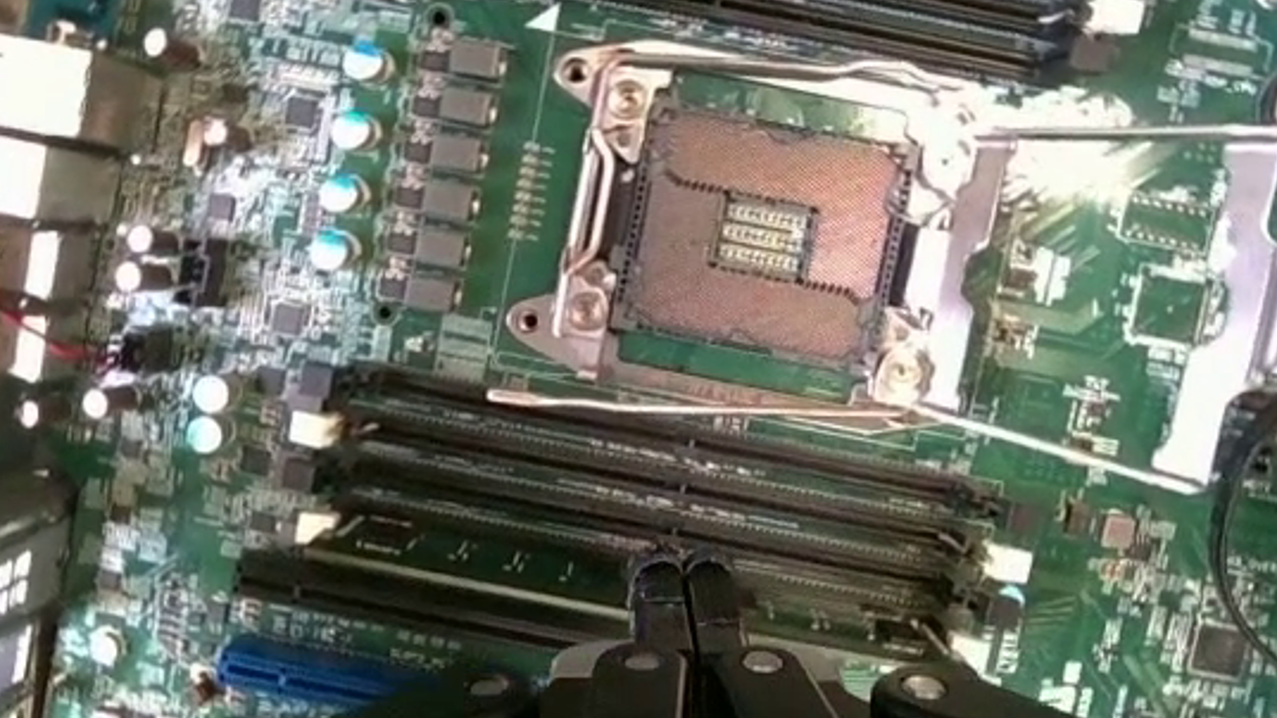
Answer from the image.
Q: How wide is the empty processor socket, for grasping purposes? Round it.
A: 2 inches
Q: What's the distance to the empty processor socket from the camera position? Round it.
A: 8 inches
